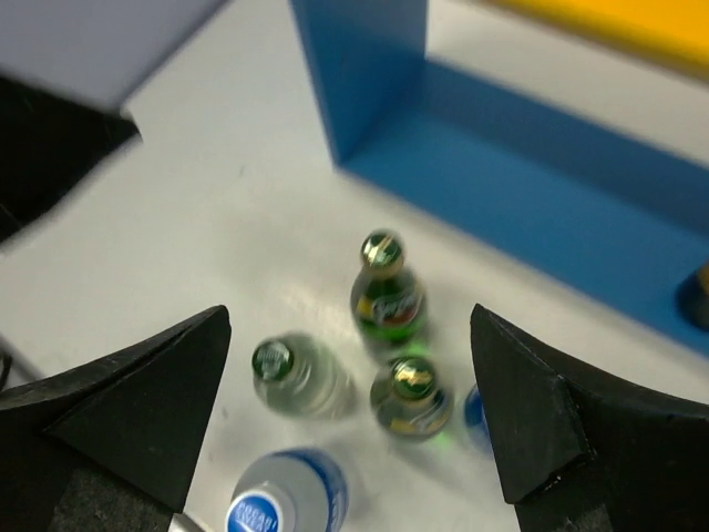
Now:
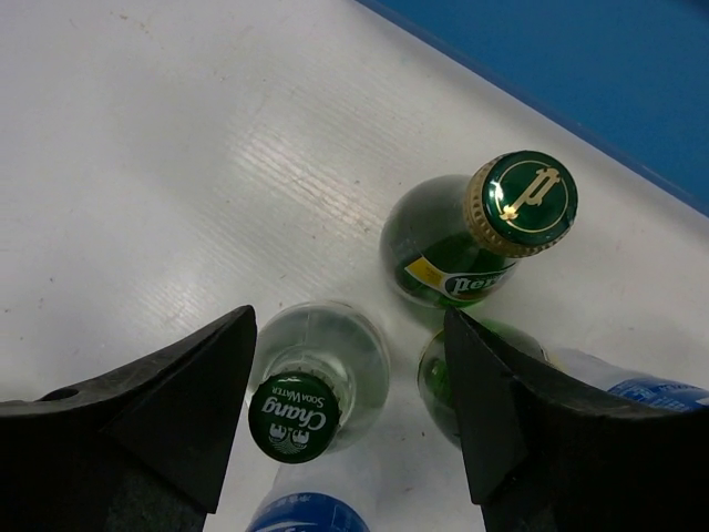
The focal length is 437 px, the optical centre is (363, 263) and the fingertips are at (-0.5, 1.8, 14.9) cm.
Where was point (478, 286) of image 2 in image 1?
[392, 309]
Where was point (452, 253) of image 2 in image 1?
[375, 288]
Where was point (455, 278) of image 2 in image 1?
[378, 303]
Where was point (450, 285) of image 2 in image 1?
[376, 310]
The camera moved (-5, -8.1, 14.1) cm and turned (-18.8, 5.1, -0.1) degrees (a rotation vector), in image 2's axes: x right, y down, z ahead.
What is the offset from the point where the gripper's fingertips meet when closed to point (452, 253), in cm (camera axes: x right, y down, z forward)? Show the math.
Match in image 1: (375, 288)
Lens distortion: small
With the camera's turn undone = (375, 288) rotated by (18.8, -5.1, 0.1) degrees = (336, 141)
Disparity in x = 336 − 452 = -116 px
Pixels from centre = 336 − 363 = -27 px
Depth = (focal length × move right − pixels from centre × move ahead) ÷ disparity = (437 × (-5) − (-27) × 14.1) ÷ (-116) = (-2185 − (-380.7)) ÷ (-116) = -1804.3 ÷ (-116) = 15.6 cm
Right of the camera = (x − centre x) × depth ÷ focal length = (452 − 363) × 15.6 ÷ 437 = 3.2 cm
Down from the camera = (y − centre y) × depth ÷ focal length = (253 − 263) × 15.6 ÷ 437 = -0.4 cm
Offset = (right, down, depth) − fingertips = (3.2, -0.4, 15.6) − (-0.5, 1.8, 14.9) = (3.7, -2.2, 0.7) cm
Is that point where the fingertips would close? no
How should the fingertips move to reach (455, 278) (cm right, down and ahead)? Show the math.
Match in image 1: (378, 303)
Lens distortion: small
With the camera's turn undone = (378, 303) rotated by (18.8, -5.1, 0.1) degrees = (339, 157)
Disparity in y = 157 − 278 = -121 px
Pixels from centre = 157 − 263 = -106 px
Depth = (focal length × move down − pixels from centre × move ahead) ÷ disparity = (437 × (-8.1) − (-106) × 14.1) ÷ (-121) = (-3539.7 − (-1494.6)) ÷ (-121) = -2045.1 ÷ (-121) = 16.9 cm
Right of the camera = (x − centre x) × depth ÷ focal length = (455 − 363) × 16.9 ÷ 437 = 3.6 cm
Down from the camera = (y − centre y) × depth ÷ focal length = (278 − 263) × 16.9 ÷ 437 = 0.6 cm
Offset = (right, down, depth) − fingertips = (3.6, 0.6, 16.9) − (-0.5, 1.8, 14.9) = (4.1, -1.2, 2.0) cm
Is that point where the fingertips would close? no
